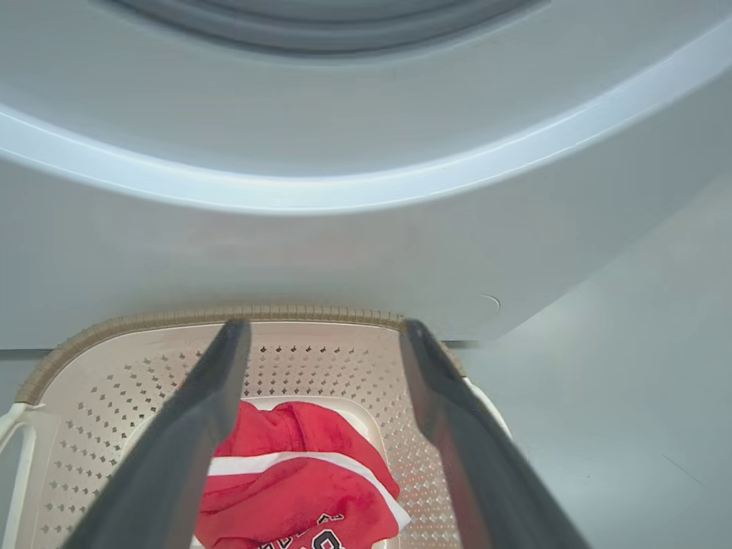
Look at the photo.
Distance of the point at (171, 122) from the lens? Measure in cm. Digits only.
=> 15.6
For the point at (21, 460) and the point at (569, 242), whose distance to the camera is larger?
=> point at (569, 242)
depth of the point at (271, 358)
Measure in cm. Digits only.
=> 28.4
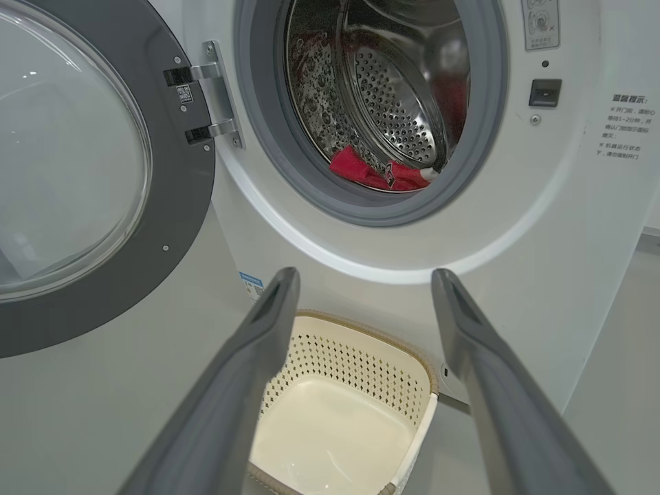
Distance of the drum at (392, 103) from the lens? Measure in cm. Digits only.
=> 68.5
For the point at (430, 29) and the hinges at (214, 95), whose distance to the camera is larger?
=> point at (430, 29)
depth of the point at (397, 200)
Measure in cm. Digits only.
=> 39.5
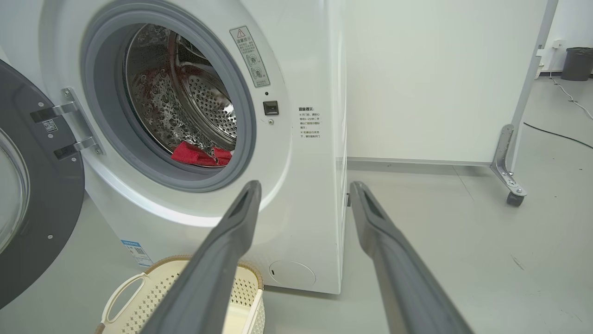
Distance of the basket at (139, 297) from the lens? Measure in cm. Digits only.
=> 45.7
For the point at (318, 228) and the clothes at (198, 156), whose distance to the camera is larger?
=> clothes at (198, 156)
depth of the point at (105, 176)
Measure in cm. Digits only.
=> 46.6
